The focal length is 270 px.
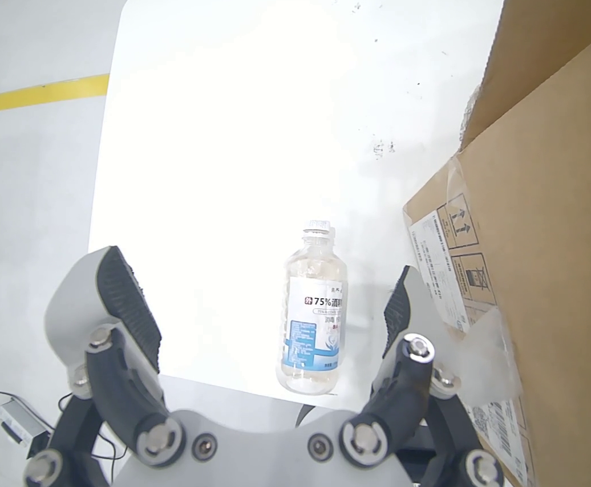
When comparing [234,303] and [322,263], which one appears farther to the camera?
[234,303]

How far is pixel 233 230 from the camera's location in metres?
0.35

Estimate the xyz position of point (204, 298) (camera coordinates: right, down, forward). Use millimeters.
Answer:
(-120, 73, 348)

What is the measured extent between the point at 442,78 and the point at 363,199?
172mm

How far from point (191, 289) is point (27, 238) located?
1.31 metres

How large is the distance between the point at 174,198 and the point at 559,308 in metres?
0.38

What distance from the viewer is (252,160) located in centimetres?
35.7

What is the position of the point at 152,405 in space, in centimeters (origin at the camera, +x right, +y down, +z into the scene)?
(-3.8, 4.3, 6.6)

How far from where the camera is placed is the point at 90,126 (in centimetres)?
110.0

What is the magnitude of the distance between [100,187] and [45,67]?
4.646ft

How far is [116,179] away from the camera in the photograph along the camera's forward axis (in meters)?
0.38

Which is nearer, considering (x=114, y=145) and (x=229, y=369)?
(x=229, y=369)

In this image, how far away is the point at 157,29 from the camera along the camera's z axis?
0.39 meters

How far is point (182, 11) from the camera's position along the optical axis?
39.1 centimetres

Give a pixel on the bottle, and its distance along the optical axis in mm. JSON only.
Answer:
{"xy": [314, 317], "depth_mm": 268}

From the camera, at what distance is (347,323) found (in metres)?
0.33

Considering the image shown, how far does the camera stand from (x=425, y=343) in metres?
0.09

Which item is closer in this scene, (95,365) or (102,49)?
(95,365)
